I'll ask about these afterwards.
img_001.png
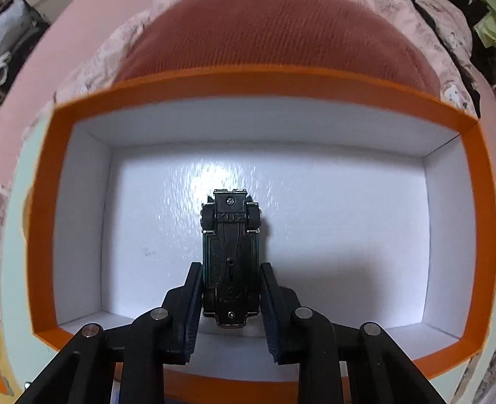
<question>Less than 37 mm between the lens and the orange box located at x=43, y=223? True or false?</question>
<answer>False</answer>
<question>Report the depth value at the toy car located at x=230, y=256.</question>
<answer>116 mm</answer>
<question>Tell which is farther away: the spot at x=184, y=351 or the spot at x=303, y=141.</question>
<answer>The spot at x=303, y=141</answer>
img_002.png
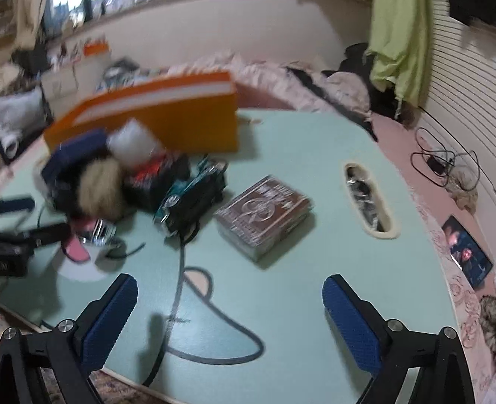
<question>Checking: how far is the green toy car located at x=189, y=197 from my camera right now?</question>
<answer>152 mm</answer>
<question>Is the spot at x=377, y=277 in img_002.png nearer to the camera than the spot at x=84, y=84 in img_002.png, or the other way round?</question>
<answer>The spot at x=377, y=277 in img_002.png</answer>
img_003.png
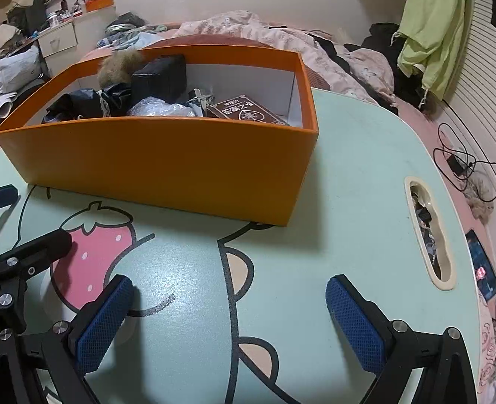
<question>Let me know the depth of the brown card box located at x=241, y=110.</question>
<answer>169 mm</answer>
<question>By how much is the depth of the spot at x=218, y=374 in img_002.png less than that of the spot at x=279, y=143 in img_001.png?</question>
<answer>54 mm</answer>
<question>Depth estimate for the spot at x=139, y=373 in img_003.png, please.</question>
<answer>77 mm</answer>
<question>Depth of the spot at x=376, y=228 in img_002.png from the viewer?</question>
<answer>166 mm</answer>
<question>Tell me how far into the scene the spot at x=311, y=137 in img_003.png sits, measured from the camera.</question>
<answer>82 mm</answer>
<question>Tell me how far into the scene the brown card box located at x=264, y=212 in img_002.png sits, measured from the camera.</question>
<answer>146 mm</answer>
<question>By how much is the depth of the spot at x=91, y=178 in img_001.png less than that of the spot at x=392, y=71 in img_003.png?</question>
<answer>581 mm</answer>
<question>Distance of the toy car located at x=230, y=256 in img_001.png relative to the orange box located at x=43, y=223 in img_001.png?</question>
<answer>105 mm</answer>
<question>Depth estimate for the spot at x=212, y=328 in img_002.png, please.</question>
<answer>109 mm</answer>
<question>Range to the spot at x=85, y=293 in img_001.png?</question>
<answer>116 mm</answer>
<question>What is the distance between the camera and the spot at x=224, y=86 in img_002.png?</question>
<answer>297 mm</answer>
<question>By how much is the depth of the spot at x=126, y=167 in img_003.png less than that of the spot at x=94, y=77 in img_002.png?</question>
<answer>1010 mm</answer>
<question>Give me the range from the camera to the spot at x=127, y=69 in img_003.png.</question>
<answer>150 mm</answer>
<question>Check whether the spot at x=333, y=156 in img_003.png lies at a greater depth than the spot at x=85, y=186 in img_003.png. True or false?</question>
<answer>True</answer>
